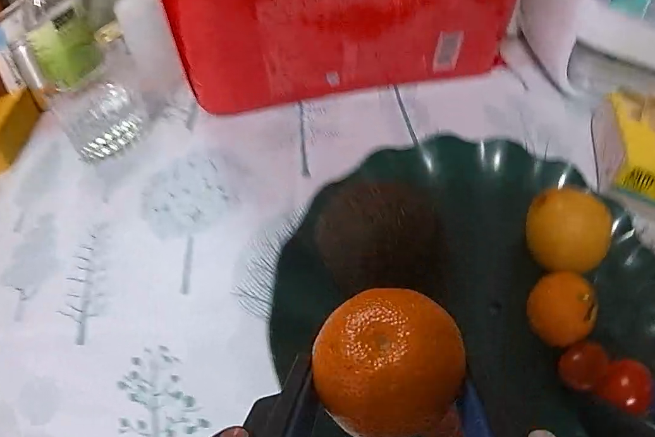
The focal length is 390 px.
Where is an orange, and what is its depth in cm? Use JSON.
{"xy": [389, 353], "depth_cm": 9.8}
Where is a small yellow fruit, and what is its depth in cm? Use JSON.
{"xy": [568, 228], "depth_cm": 19.3}
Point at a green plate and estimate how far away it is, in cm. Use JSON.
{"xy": [432, 217], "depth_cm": 19.3}
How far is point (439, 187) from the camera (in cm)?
24.6
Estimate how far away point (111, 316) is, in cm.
20.4
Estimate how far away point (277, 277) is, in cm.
19.5
